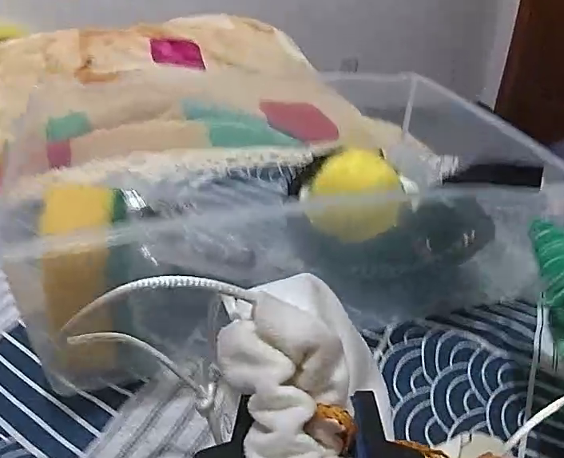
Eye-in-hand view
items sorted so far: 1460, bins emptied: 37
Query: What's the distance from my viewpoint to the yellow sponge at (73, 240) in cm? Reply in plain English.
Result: 13.4 centimetres or so.
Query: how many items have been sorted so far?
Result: 1460 items have been sorted so far.
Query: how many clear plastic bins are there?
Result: there's one clear plastic bin.
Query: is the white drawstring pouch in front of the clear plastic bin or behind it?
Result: front
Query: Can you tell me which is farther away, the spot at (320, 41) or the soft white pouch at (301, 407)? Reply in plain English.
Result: The spot at (320, 41), I'd say.
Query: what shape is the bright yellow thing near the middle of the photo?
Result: round, like a ball
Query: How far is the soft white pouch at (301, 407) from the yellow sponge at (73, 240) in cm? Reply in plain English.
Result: Straight line: 8.2 centimetres.
